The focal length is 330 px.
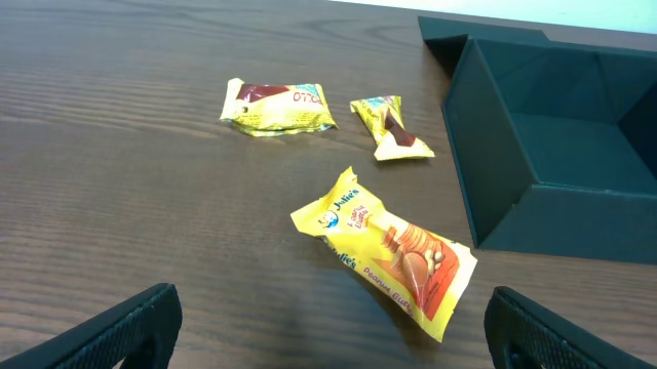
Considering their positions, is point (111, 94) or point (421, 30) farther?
point (421, 30)

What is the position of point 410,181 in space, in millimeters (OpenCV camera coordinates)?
(69, -3, 293)

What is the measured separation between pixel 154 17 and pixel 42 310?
0.406 m

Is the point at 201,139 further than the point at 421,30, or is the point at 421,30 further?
the point at 421,30

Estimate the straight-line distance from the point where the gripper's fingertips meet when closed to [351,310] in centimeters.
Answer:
13.1

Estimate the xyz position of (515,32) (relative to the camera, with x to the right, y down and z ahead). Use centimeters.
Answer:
(28.5, -23.6, 51.0)

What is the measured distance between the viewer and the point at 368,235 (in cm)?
22.1

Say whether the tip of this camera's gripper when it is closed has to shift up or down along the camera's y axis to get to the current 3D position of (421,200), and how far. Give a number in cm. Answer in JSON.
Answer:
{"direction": "up", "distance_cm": 2.1}

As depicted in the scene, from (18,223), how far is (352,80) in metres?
0.330

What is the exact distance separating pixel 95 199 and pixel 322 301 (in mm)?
193

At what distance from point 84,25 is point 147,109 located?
21.5 centimetres

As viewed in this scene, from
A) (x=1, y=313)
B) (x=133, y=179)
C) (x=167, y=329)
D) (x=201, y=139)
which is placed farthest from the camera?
(x=201, y=139)

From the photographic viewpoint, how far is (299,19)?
19.06 inches

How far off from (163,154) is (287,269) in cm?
15.7

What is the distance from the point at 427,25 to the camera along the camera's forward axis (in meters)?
0.502

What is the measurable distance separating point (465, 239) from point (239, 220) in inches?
6.89

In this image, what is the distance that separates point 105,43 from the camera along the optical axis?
40.4 cm

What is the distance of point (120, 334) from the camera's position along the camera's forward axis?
0.070 m

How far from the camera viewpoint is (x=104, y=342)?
0.214 ft

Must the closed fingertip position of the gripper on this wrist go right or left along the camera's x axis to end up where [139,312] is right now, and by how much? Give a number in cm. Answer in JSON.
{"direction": "left", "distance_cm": 4.3}

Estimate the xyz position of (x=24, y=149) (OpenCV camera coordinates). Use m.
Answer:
(-0.265, -0.031, 0.284)

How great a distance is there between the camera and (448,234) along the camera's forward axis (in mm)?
260

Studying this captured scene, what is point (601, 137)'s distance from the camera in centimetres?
35.2

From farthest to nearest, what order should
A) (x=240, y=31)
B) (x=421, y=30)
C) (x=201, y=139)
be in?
(x=421, y=30) > (x=240, y=31) > (x=201, y=139)

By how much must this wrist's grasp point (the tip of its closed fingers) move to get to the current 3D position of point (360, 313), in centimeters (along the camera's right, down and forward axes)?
(2.0, 4.9, 12.0)

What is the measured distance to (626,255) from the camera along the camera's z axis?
0.812ft

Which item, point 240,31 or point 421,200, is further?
point 240,31
